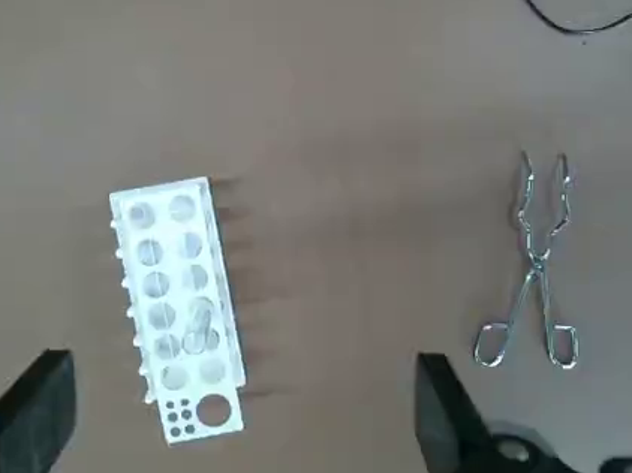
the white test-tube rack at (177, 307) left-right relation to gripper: Left
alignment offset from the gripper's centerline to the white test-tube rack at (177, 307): Left: 8.5 cm / down: 10.9 cm
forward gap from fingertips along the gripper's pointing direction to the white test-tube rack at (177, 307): 33.2 cm
